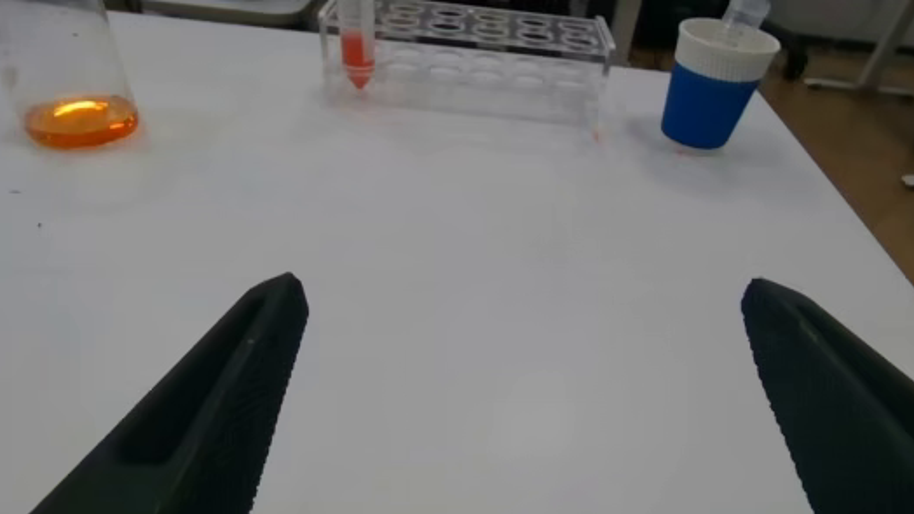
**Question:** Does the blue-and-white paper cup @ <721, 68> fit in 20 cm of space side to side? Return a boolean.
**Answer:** true

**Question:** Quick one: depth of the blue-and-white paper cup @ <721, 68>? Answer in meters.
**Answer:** 0.433 m

